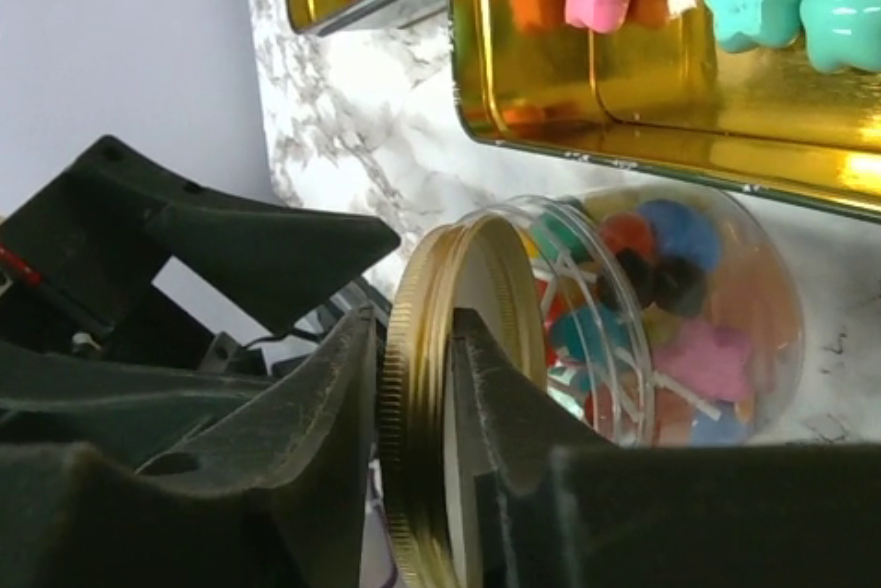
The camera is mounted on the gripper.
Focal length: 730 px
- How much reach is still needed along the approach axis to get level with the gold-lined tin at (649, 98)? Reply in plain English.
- The along-axis distance from the fingertips to the gold-lined tin at (649, 98) works out to 8.3cm.
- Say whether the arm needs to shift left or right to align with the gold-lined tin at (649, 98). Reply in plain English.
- From the hand's current position, the gold-lined tin at (649, 98) is to the right.
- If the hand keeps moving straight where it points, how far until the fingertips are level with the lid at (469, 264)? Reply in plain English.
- To be level with the lid at (469, 264), the gripper must still advance 1.4cm.
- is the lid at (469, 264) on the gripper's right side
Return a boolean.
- True
